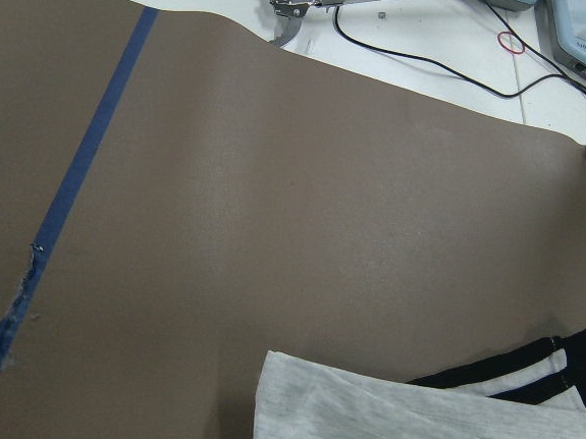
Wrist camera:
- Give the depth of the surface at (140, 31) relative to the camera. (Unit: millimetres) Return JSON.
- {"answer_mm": 328}
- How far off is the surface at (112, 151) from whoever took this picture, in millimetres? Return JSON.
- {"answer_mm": 278}
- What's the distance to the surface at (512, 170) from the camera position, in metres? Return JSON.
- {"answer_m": 0.363}
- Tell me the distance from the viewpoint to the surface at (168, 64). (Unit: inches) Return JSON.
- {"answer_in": 12.6}
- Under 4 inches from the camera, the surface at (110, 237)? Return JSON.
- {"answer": false}
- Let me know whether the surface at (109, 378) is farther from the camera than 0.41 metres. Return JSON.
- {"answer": false}
